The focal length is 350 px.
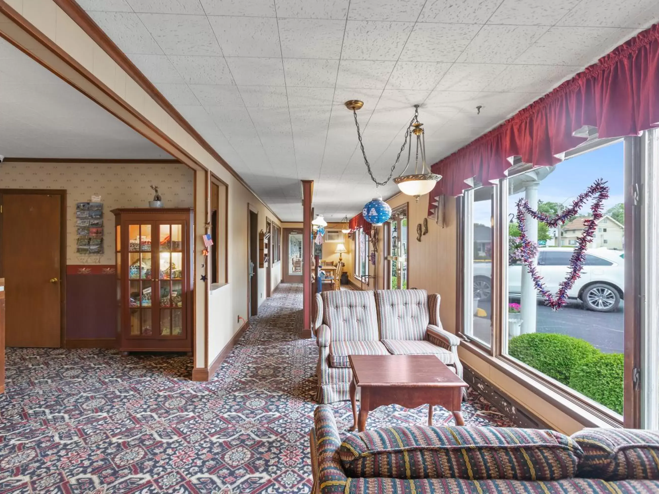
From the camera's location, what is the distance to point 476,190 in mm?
3922

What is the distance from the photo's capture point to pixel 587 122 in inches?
80.5

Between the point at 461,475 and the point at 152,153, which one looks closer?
the point at 461,475

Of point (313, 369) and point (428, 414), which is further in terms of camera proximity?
point (313, 369)

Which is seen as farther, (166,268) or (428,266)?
(428,266)

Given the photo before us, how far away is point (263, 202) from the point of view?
8136 mm

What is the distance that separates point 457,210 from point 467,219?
0.16 m

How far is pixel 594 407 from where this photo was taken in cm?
226

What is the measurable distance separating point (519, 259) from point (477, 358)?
1.16 meters

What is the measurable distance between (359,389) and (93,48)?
2429 mm

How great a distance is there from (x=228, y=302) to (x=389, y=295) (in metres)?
2.26

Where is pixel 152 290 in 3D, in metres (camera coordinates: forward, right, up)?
(4.25, -2.20, -0.54)

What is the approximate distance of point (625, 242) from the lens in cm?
203

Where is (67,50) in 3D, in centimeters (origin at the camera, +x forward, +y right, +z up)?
(154, -119, 89)

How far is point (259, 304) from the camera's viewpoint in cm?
797

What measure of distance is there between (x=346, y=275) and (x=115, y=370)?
33.6 feet

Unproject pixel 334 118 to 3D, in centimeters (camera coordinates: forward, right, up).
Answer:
(289, 4, 106)

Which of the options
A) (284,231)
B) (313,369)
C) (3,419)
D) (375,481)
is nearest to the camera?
(375,481)

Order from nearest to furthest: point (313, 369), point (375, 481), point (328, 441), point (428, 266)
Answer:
point (375, 481) < point (328, 441) < point (313, 369) < point (428, 266)

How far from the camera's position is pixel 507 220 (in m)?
3.27

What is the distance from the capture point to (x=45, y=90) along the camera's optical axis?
7.88ft

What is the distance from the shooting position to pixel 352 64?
6.70ft

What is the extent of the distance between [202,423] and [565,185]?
3.26 meters
